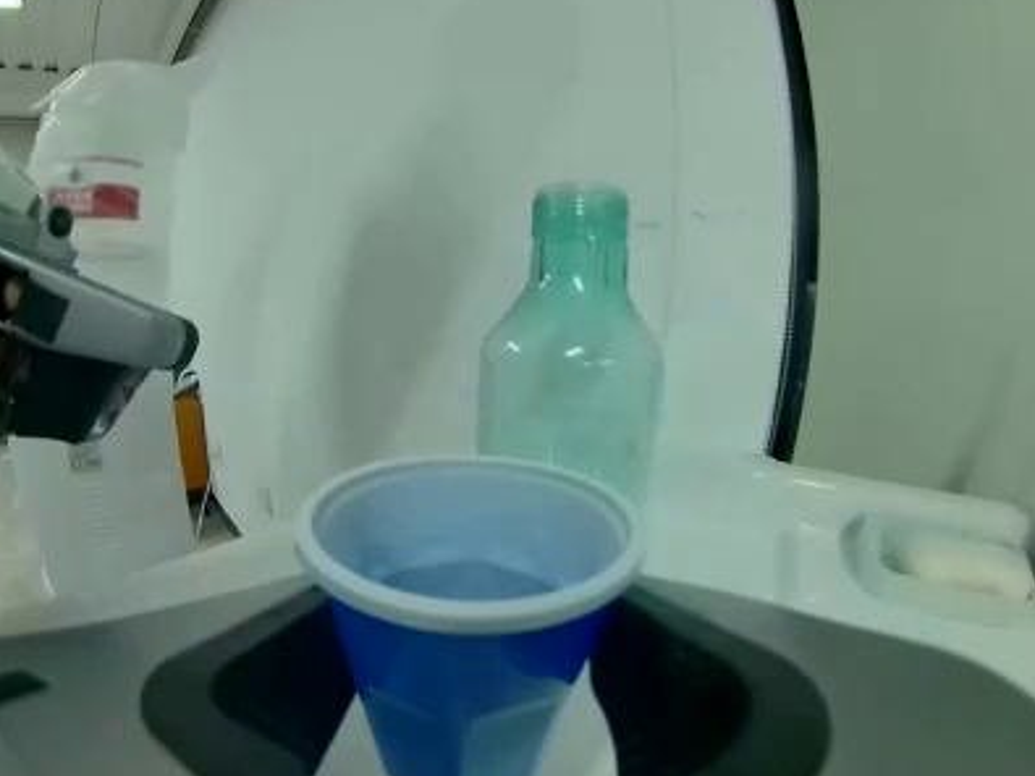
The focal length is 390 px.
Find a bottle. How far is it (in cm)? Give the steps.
Pixel: (567, 378)
Opposite edges: (492, 325), (660, 352)
Span in the image = √((660 − 492)² + (352 − 325)²) = 170 px
True span ≈ 11.2 cm
Depth = focal length × true span / span in the image = 390 × 11.2 / 170 = 25.7 cm
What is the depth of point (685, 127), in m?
0.287
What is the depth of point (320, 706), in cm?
7.1
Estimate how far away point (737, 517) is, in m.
0.270
